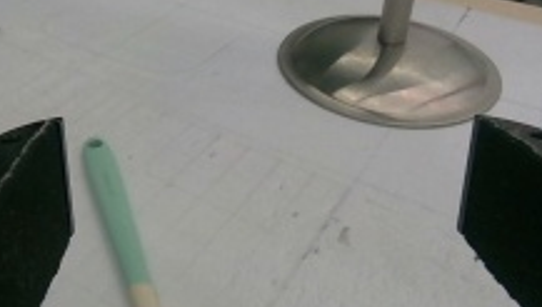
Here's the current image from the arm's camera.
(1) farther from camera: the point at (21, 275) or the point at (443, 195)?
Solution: point at (443, 195)
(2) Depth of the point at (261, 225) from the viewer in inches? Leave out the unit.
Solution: 10.1
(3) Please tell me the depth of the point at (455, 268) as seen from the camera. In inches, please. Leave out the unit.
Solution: 9.8
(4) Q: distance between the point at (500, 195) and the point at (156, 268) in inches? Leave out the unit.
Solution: 6.7
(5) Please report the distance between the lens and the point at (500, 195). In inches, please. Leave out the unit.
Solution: 3.8
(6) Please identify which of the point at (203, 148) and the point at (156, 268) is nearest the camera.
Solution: point at (156, 268)
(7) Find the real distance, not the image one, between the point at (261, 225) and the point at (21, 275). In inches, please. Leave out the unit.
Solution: 7.2
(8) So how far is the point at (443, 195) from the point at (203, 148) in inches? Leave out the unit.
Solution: 5.0
